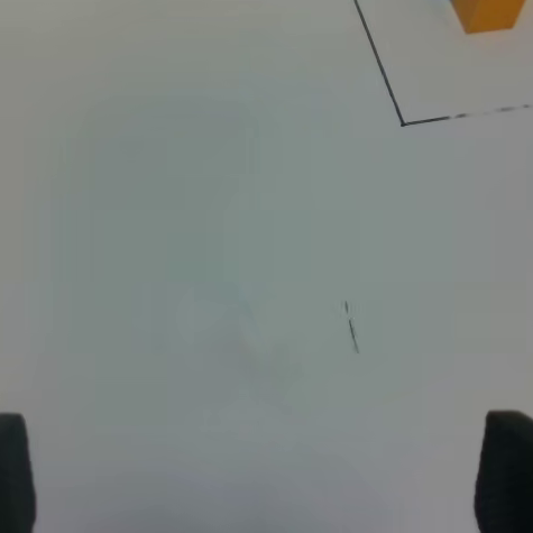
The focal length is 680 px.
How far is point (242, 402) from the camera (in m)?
0.404
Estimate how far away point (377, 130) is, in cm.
50.2
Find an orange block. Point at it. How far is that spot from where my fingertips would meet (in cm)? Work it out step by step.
Where the fingertips would meet: pixel (264, 434), depth ≈ 12.4 cm
Orange block: pixel (481, 11), depth ≈ 53.3 cm
Ahead = object depth - fingertip depth = 53.3 - 12.4 = 40.9 cm
Right of the fingertips ≈ 18.0 cm
Down from the fingertips ≈ -22.9 cm
Distance = √(ahead² + right² + down²) = √(40.9² + 18.0² + (-22.9)²) = 50.2 cm
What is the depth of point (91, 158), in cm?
49.0
